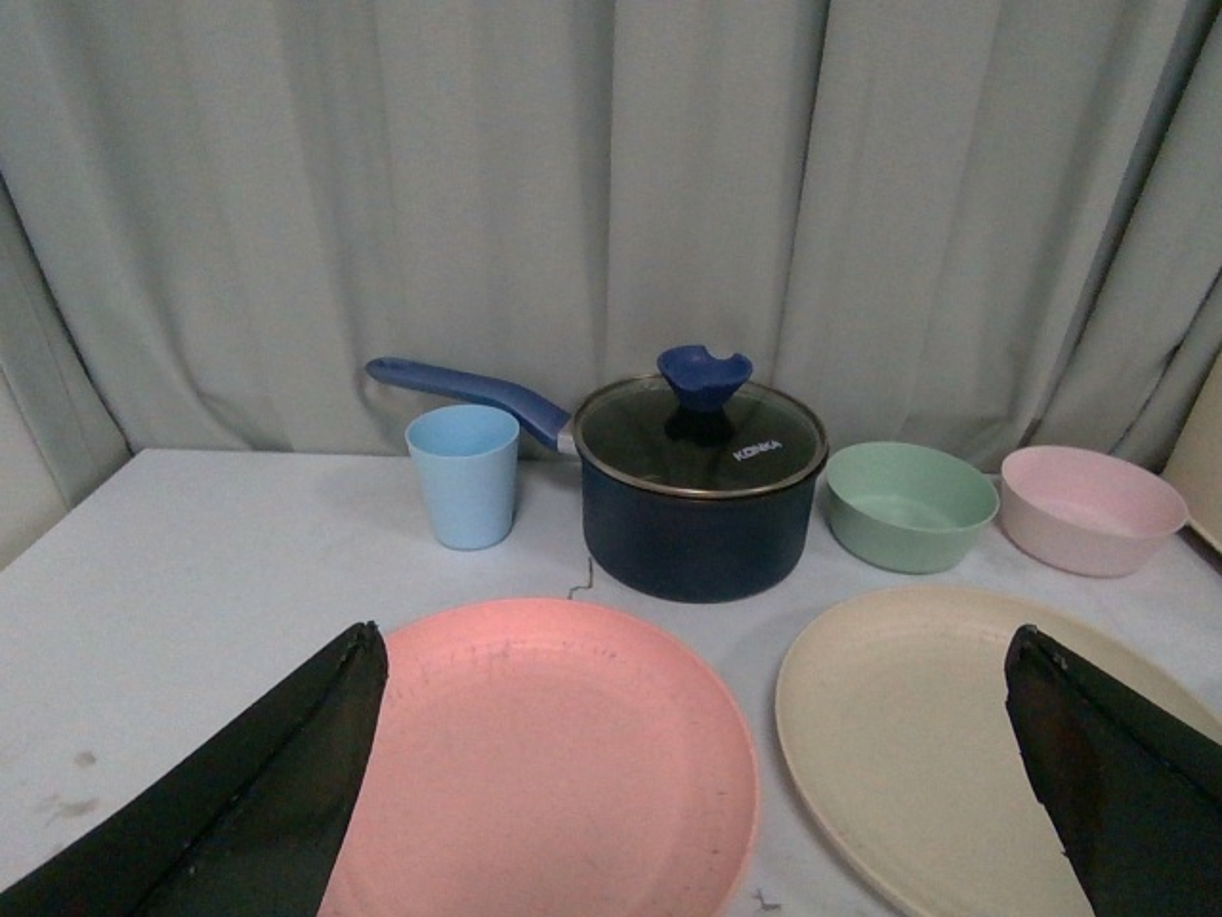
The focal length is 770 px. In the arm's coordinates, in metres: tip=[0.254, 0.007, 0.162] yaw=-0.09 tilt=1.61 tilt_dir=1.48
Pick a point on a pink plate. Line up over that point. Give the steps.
Pink plate: pixel (562, 763)
Going straight down, the gripper lands: below the picture
Offset right in the picture ≈ -0.025 m
Offset up in the picture ≈ 0.193 m
Picture right, in the arm's axes = (cos(yaw), sin(yaw)) = (cos(-0.09), sin(-0.09)) = (0.996, -0.090)
Picture up, in the arm's axes = (-sin(yaw), cos(yaw)) = (0.090, 0.996)
Move = offset right × picture right + offset up × picture up = -0.025 × (0.996, -0.090) + 0.193 × (0.090, 0.996) = (-0.008, 0.194) m
Target = tip + move = (0.254, 0.007) + (-0.008, 0.194) = (0.246, 0.201) m
Length of the move = √((-0.008)² + 0.194²) = 0.194 m
Lined up before the move (within 0.02 m)? 0.194 ≥ 0.02, so no
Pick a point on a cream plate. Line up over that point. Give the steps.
Cream plate: pixel (892, 725)
Going straight down, the gripper lands: below the picture
Offset right in the picture ≈ 0.150 m
Offset up in the picture ≈ 0.217 m
Picture right, in the arm's axes = (cos(yaw), sin(yaw)) = (cos(-0.09), sin(-0.09)) = (0.996, -0.090)
Picture up, in the arm's axes = (-sin(yaw), cos(yaw)) = (0.090, 0.996)
Move = offset right × picture right + offset up × picture up = 0.150 × (0.996, -0.090) + 0.217 × (0.090, 0.996) = (0.169, 0.203) m
Target = tip + move = (0.254, 0.007) + (0.169, 0.203) = (0.423, 0.210) m
Length of the move = √(0.169² + 0.203²) = 0.264 m
Lined up before the move (within 0.02 m)? 0.264 ≥ 0.02, so no
